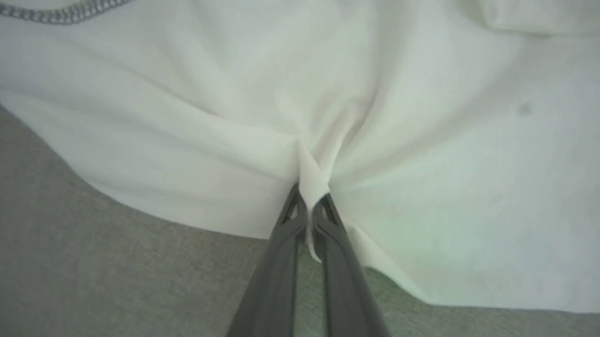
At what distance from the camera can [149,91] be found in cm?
10.1

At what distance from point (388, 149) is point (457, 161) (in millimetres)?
31

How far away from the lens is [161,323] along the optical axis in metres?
0.091

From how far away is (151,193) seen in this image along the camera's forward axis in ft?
0.326

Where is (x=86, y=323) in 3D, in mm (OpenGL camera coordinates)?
(-88, -65, -90)

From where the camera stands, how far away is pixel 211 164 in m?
0.102

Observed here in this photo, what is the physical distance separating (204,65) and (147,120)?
3.4 cm

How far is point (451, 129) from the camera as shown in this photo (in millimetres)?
102

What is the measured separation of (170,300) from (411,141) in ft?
0.395

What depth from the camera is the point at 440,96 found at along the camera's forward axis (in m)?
0.103

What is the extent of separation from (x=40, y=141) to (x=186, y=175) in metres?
0.069

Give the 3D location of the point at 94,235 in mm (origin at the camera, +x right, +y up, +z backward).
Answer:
(-85, -29, -93)

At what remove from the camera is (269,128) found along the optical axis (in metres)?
0.102

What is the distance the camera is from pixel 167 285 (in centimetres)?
9.2

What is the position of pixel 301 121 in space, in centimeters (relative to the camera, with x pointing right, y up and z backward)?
(0.1, 2.0, -10.3)

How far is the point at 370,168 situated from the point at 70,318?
0.142 metres

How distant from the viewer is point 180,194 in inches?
3.94

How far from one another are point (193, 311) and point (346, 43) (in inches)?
5.16
